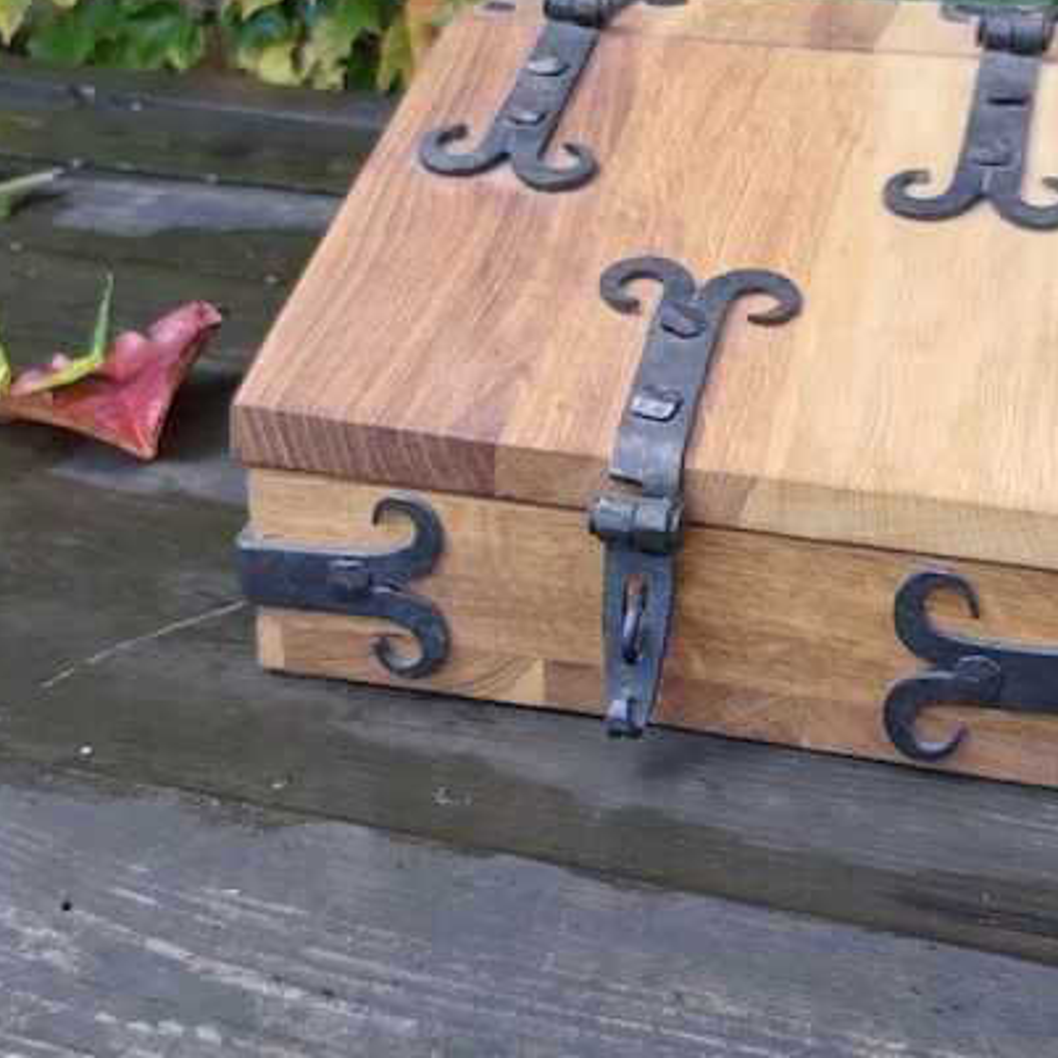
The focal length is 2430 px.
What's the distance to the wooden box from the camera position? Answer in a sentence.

I'd say 65 cm.

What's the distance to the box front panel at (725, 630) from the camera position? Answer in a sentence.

I'd say 64 cm.

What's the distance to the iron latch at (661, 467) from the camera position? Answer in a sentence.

I'd say 62 cm.

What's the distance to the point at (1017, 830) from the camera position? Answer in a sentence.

I'd say 63 cm.

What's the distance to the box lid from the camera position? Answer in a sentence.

I'd say 71 cm.

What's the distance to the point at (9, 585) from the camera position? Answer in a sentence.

I'd say 72 cm.

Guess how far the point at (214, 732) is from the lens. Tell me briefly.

Around 66 cm.

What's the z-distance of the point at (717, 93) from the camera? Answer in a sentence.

I'd say 75 cm.

